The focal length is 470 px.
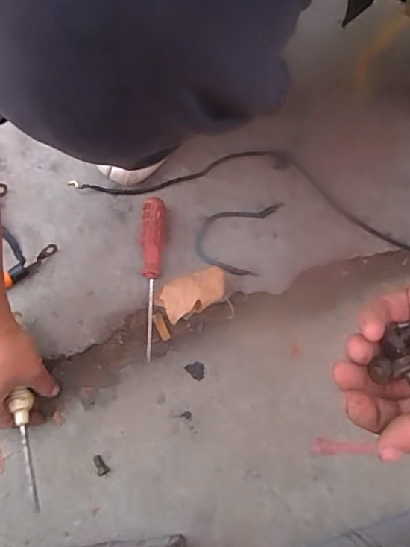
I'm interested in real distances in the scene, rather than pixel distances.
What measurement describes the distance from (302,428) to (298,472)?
0.04 m

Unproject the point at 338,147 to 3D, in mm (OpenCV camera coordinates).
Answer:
(165, -156, 573)

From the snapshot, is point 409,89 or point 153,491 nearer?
point 153,491

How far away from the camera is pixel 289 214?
1.843 ft

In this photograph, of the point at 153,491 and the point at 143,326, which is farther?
the point at 143,326

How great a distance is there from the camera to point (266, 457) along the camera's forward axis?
1.690ft

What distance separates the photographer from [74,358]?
0.56 m

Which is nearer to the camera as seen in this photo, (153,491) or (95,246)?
(153,491)

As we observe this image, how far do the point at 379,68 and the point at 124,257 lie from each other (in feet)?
1.32

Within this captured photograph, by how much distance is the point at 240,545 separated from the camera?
1.611 feet

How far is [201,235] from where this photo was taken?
0.56 metres

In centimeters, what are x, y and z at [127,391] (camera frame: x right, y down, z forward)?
(-8.7, 13.1, 54.2)

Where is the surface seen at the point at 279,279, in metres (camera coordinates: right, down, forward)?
(0.087, 0.007, 0.546)

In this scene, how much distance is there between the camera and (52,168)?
59.6cm

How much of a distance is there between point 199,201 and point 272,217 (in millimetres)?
91

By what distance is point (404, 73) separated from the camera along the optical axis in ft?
1.93

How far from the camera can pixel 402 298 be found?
0.26 meters

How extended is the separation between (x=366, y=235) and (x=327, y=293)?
0.08m

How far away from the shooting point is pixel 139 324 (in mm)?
563

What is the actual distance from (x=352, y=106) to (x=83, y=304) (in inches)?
16.18

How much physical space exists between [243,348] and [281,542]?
0.20 meters
